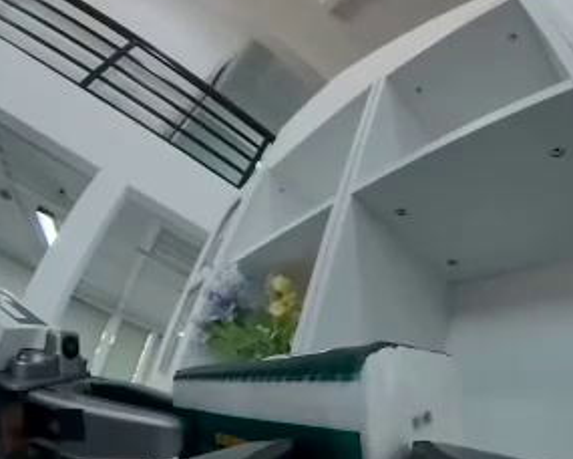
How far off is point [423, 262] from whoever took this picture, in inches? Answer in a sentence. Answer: It's roughly 16.1in from the lens.
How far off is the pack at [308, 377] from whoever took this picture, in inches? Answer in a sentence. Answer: It's roughly 3.9in from the lens.
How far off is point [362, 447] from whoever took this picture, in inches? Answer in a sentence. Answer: It's roughly 3.1in from the lens.
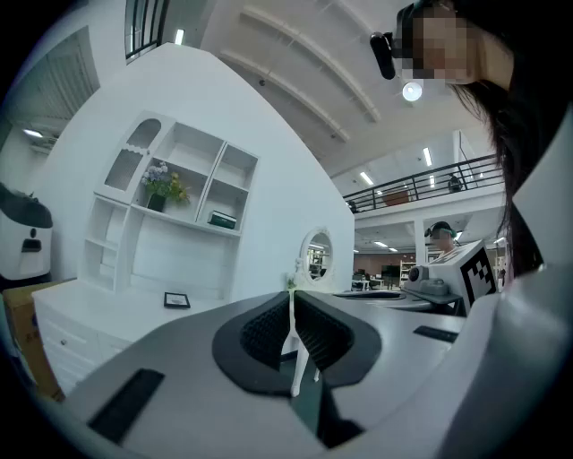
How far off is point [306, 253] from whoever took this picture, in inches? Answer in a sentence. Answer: It's roughly 57.1in from the lens.
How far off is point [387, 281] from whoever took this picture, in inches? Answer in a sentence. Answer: It's roughly 253.9in from the lens.
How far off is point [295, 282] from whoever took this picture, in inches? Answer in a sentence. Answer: It's roughly 48.5in from the lens.
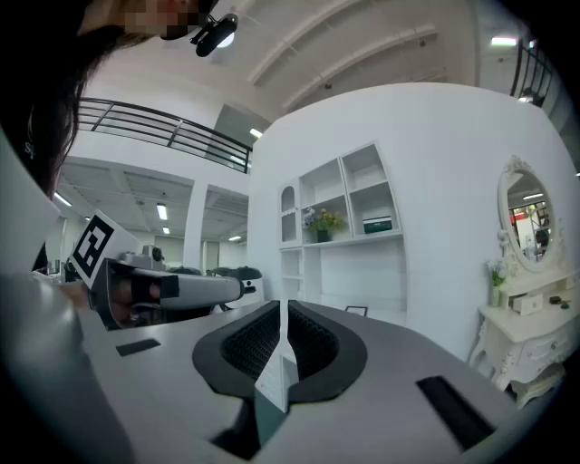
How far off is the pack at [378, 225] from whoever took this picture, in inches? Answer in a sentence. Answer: It's roughly 27.7in from the lens.
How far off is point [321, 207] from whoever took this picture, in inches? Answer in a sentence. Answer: It's roughly 42.8in from the lens.
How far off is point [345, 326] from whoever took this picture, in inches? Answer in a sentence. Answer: It's roughly 2.5in from the lens.
